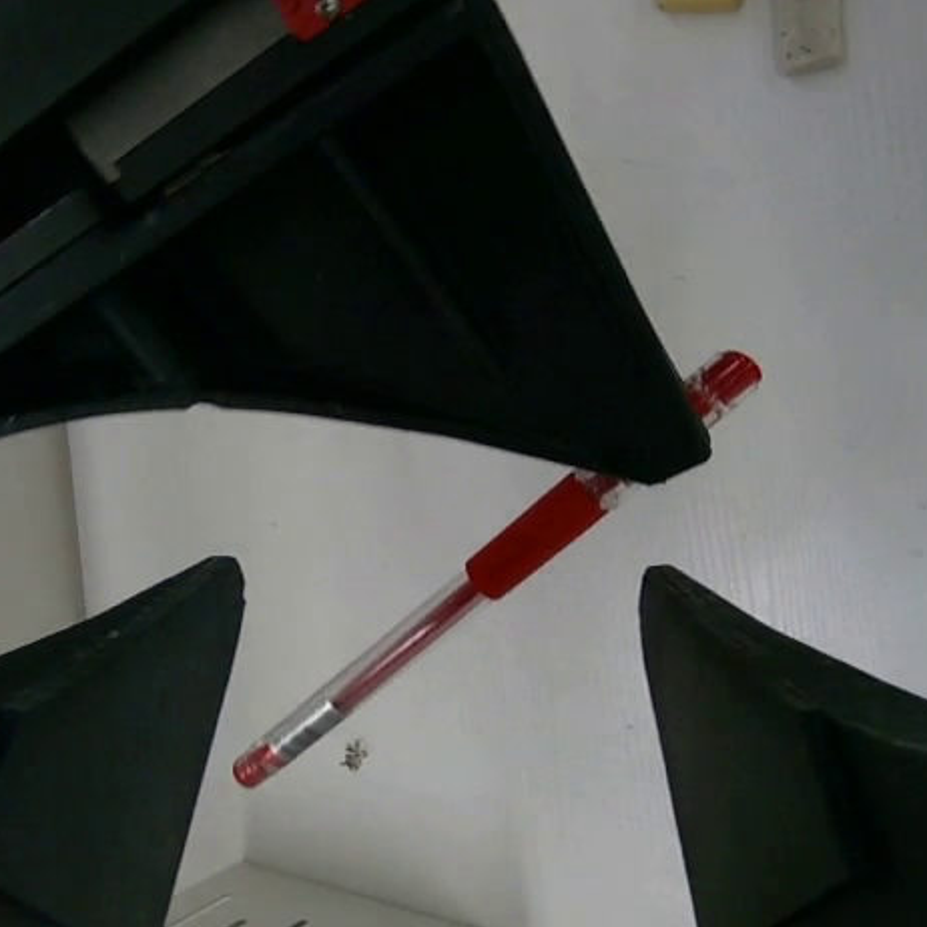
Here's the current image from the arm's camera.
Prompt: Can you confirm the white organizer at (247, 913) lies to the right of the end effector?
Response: no

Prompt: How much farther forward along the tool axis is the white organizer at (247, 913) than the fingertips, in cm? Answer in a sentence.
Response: That'd be 0.8 centimetres.

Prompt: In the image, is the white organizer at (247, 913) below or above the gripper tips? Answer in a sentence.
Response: The white organizer at (247, 913) appears below the gripper tips in the image.

